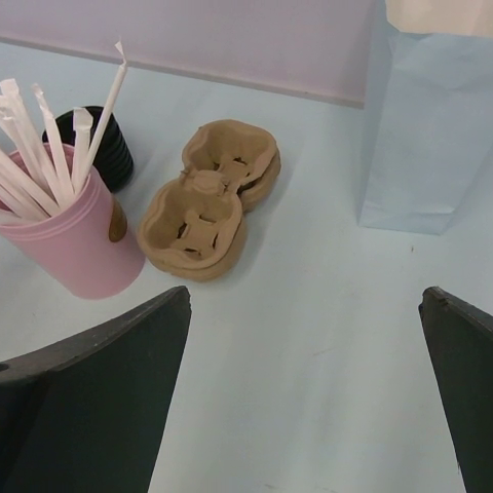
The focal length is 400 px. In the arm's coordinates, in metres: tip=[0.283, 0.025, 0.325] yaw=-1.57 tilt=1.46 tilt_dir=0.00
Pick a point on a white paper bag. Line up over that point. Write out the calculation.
White paper bag: at (452, 62)
Spot straight below the gripper: (303, 428)
Offset right in the picture: about 0.117 m
Offset up in the picture: about 0.230 m
Picture right, in the arm's axes = (cos(yaw), sin(yaw)) = (cos(-1.57), sin(-1.57)) = (0.001, -1.000)
Picture up, in the arm's axes = (-sin(yaw), cos(yaw)) = (1.000, 0.001)
Move = offset right * picture right + offset up * picture up = 0.117 * (0.001, -1.000) + 0.230 * (1.000, 0.001) = (0.230, -0.117) m
Target = tip + move = (0.283, 0.025) + (0.230, -0.117) = (0.513, -0.092) m
Length of the move = sqrt(0.230^2 + (-0.117)^2) = 0.258 m
Lined up already (within 0.02 m)? 0.258 >= 0.02, so no
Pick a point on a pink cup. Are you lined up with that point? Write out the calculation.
Pink cup: at (84, 245)
Spot straight below the gripper: (303, 428)
Offset right in the picture: about -0.222 m
Offset up in the picture: about 0.154 m
Picture right, in the arm's axes = (cos(yaw), sin(yaw)) = (cos(-1.57), sin(-1.57)) = (0.001, -1.000)
Picture up, in the arm's axes = (-sin(yaw), cos(yaw)) = (1.000, 0.001)
Move = offset right * picture right + offset up * picture up = -0.222 * (0.001, -1.000) + 0.154 * (1.000, 0.001) = (0.154, 0.222) m
Target = tip + move = (0.283, 0.025) + (0.154, 0.222) = (0.437, 0.247) m
Length of the move = sqrt(0.154^2 + 0.222^2) = 0.270 m
Lined up (within 0.02 m)? 0.270 >= 0.02, so no
